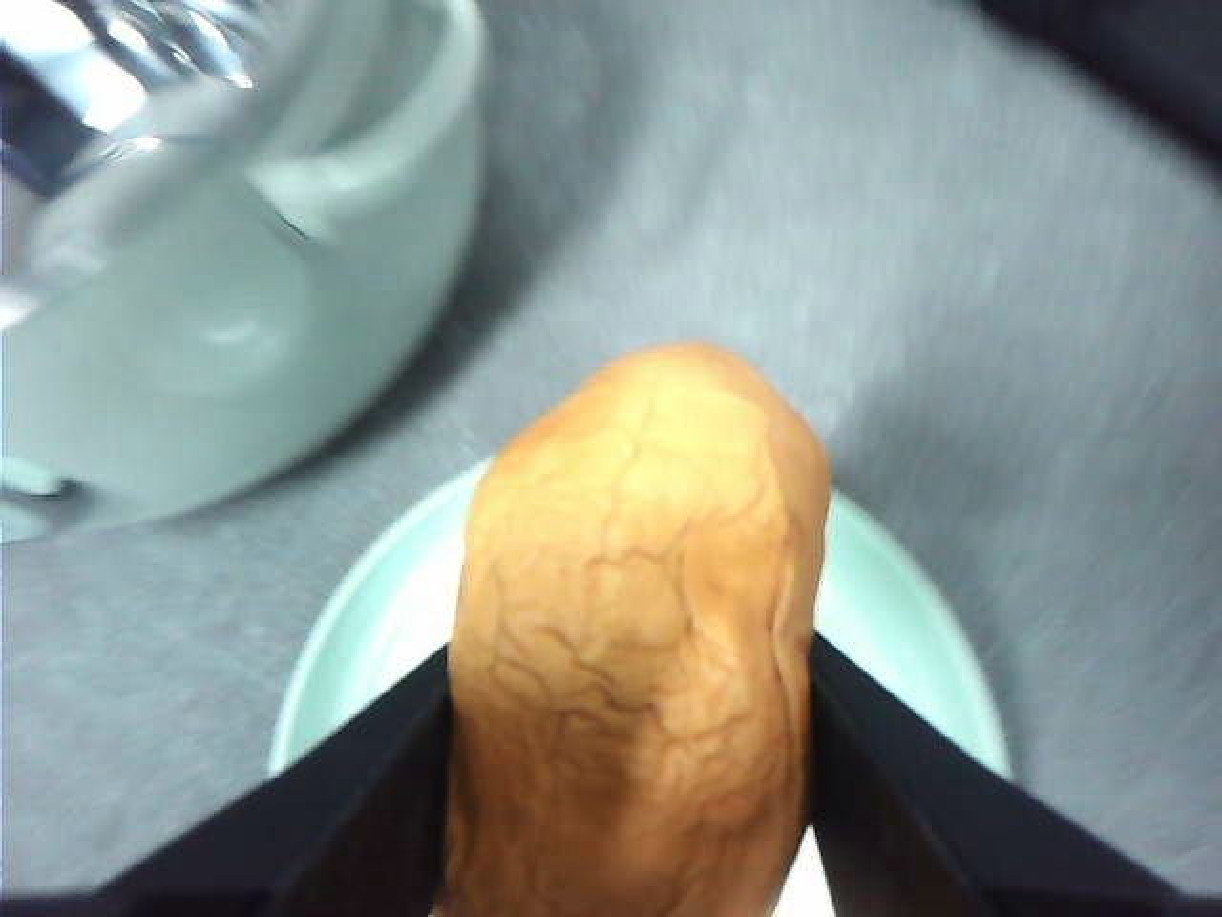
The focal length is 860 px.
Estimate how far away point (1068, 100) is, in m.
0.307
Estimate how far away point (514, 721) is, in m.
0.092
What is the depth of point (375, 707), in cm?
10.1
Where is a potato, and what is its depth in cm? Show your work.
Location: (634, 625)
Edges: (457, 621), (808, 647)
Span in pixels = sqrt((808 - 457)**2 + (647 - 621)**2) = 352 px
True span ~ 4.0 cm
Distance from the camera = focal length * true span / span in pixels = 860 * 4.0 / 352 = 9.8 cm
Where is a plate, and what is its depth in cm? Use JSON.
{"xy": [388, 616], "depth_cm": 26.9}
